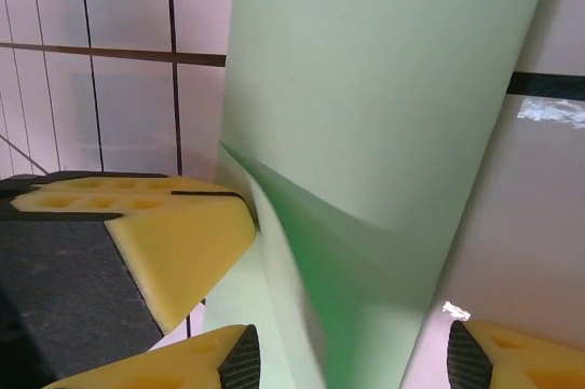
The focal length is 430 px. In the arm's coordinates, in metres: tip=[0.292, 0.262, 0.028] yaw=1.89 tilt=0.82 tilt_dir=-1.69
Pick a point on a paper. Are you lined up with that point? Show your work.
Paper: at (378, 86)
Going straight down, the gripper lands at: (403, 317)
Offset right in the image: about -0.006 m
Offset up in the image: about 0.057 m
Image right, in the arm's axes = (cos(yaw), sin(yaw)) = (cos(1.89), sin(1.89)) = (-0.314, 0.949)
Image up, in the arm's axes = (-sin(yaw), cos(yaw)) = (-0.949, -0.314)
Move = offset right * image right + offset up * image up = -0.006 * (-0.314, 0.949) + 0.057 * (-0.949, -0.314) = (-0.052, -0.024) m
New position = tip + move = (0.292, 0.262) + (-0.052, -0.024) = (0.240, 0.238) m
Distance to move = sqrt((-0.052)^2 + (-0.024)^2) = 0.057 m
Lined up (within 0.02 m)? 0.057 >= 0.02, so no
